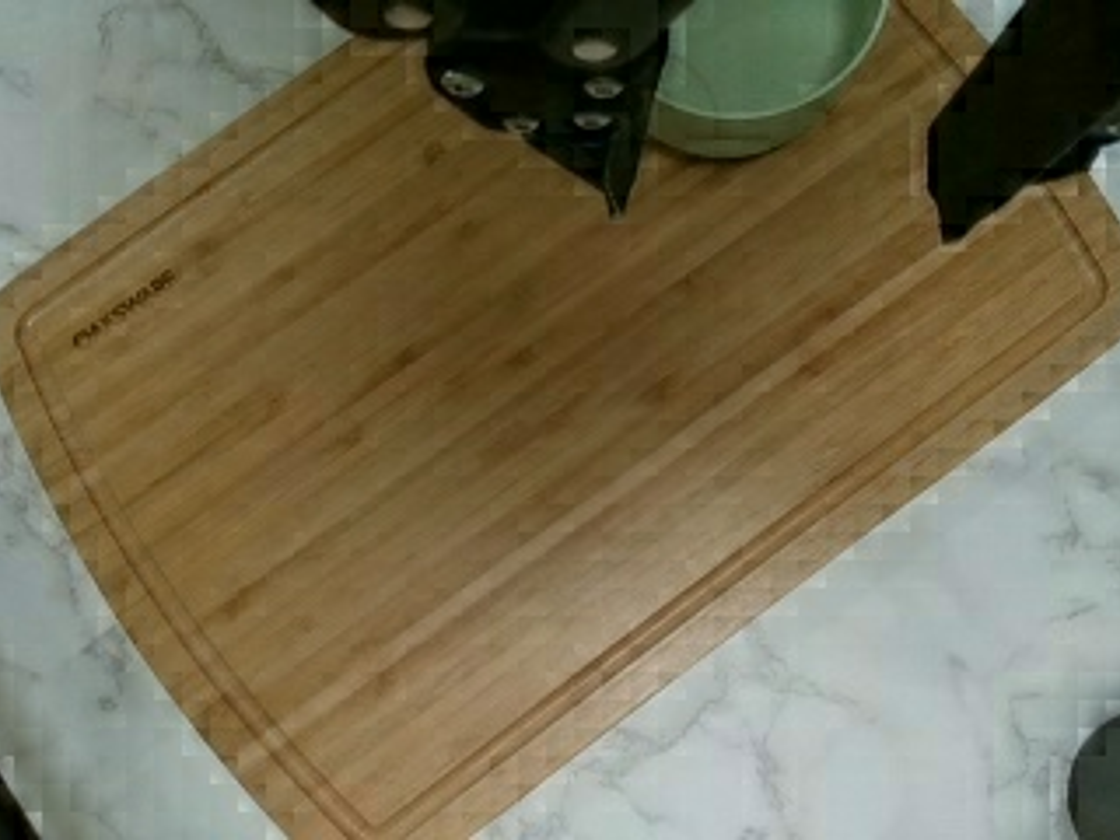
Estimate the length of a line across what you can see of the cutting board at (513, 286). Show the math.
Real size ≈ 29.3 cm
Endpoints: (335, 53), (758, 606)
Size in the image = √((758 − 335)² + (606 − 53)²) = 696 px
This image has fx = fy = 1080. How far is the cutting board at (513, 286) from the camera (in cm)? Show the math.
Distance = focal length × real size / size in the image = 1080 × 29.3 / 696 = 45.5 cm
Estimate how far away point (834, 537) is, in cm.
43.0
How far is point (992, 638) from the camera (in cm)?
43.1
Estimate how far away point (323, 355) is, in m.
0.444
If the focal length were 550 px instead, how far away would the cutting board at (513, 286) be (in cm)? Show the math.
Distance = focal length × real size / size in the image = 550 × 29.3 / 696 = 23.2 cm
